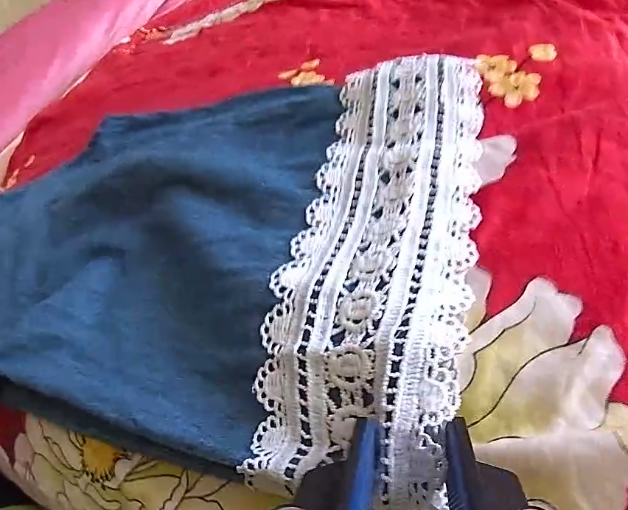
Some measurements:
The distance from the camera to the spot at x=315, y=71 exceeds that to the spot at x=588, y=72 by 12 cm.
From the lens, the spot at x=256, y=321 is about 17 cm away.
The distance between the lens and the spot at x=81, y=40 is 78 cm.
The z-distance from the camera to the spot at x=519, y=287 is 15 cm.
